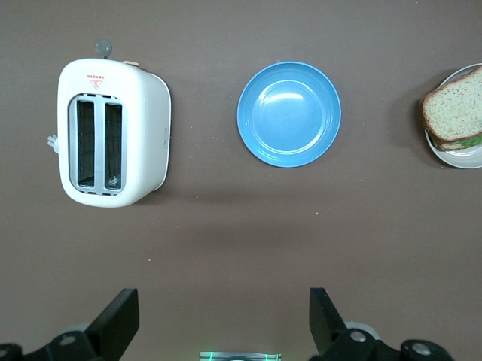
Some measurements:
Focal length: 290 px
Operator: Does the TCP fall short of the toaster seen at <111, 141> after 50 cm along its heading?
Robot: nope
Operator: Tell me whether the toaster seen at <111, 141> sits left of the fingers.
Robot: yep
